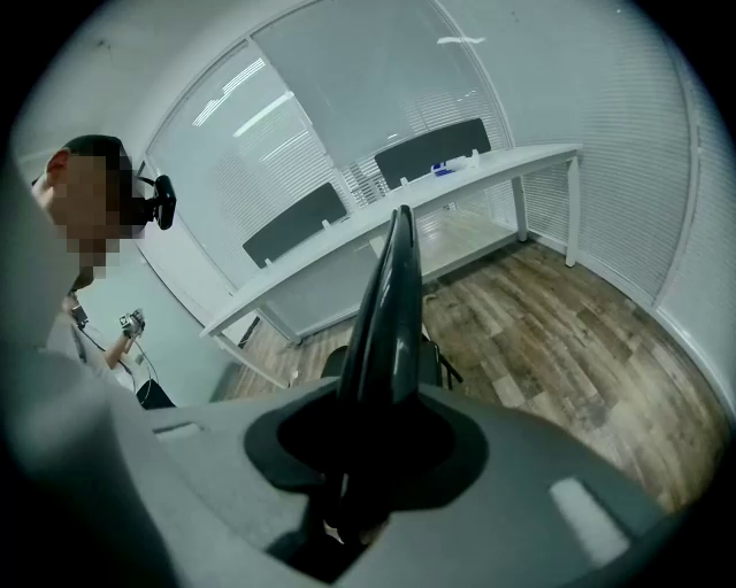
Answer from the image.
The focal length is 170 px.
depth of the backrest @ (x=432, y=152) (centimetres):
84
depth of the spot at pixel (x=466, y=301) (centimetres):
104
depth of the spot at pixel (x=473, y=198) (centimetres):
106
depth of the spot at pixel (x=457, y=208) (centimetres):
111
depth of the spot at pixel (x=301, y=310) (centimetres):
149
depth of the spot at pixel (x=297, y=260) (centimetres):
72
